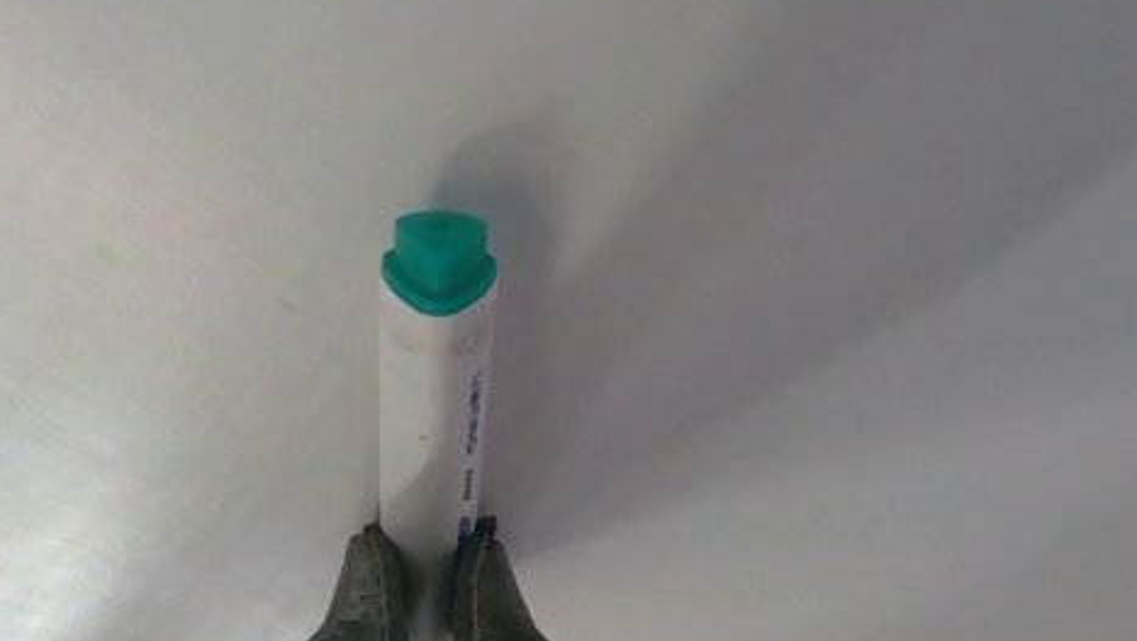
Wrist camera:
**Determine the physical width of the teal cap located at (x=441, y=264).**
0.012 m

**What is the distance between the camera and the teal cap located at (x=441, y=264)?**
0.108 m

